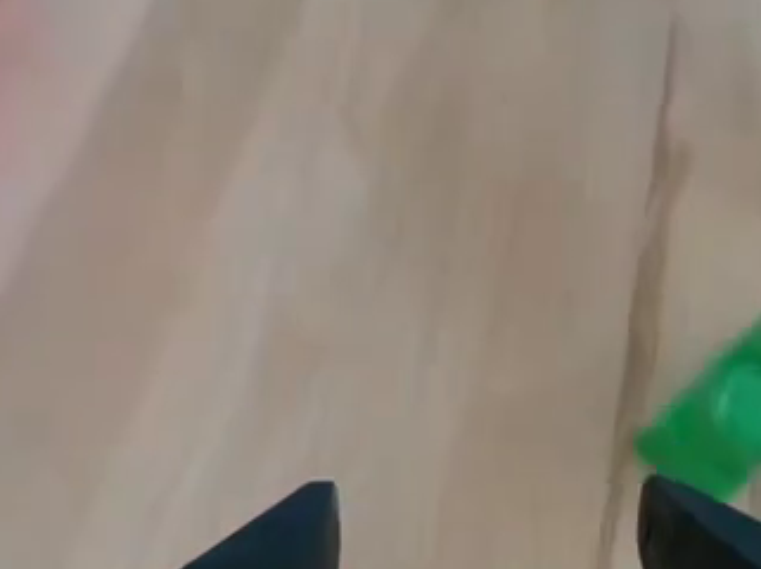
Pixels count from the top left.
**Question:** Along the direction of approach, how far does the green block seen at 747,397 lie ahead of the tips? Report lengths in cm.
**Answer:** 10.5 centimetres

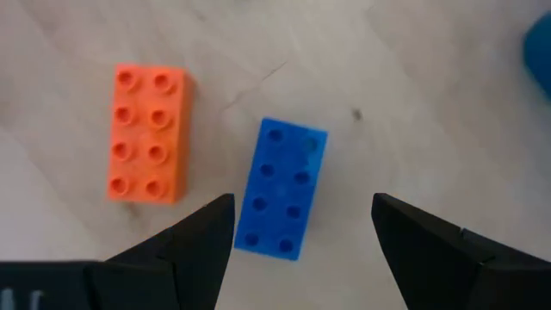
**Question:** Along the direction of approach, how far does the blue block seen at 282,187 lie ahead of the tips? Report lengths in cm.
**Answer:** 1.4 centimetres

